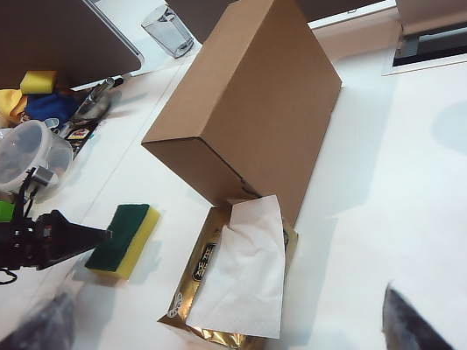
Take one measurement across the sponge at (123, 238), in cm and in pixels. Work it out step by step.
Physical span ≈ 10.3 cm
Opposite edges: (106, 273), (140, 205)
Span in pixels = √((140 - 106)² + (273 - 205)²) = 76 px
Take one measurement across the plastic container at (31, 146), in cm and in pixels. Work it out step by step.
Physical span ≈ 15.3 cm
Opposite edges: (6, 191), (52, 132)
Span in pixels = √((52 - 6)² + (191 - 132)²) = 75 px
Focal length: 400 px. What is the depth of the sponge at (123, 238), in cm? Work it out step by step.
Depth = focal length · physical span / span in pixels = 400 · 10.3 / 76 = 54.2 cm
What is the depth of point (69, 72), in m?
1.057
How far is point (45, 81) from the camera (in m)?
1.048
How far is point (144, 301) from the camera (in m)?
0.508
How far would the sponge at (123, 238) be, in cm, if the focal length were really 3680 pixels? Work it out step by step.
Depth = focal length · physical span / span in pixels = 3680 · 10.3 / 76 = 498.7 cm
